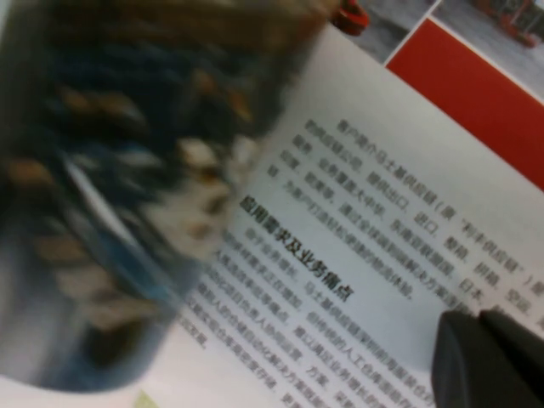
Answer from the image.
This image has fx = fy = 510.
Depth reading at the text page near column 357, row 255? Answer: About 13.1 cm
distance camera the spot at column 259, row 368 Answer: About 13.7 cm
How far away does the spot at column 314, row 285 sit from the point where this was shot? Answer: About 13.3 cm
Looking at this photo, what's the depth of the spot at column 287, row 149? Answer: About 13.5 cm
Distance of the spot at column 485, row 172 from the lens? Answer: About 12.5 cm
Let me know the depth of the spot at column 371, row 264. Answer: About 13.0 cm
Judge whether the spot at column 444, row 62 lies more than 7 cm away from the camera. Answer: Yes
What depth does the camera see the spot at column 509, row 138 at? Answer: About 12.4 cm
